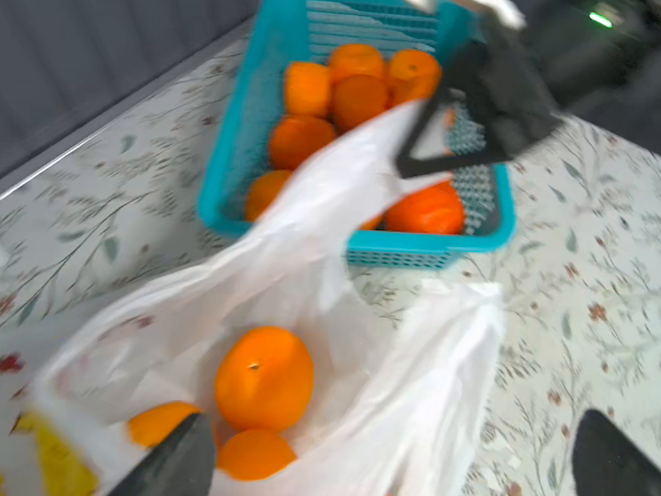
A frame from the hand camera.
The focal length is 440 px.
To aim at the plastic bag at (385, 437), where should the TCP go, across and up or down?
Left 3 mm, down 138 mm.
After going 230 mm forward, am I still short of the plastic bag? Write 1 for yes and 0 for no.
0
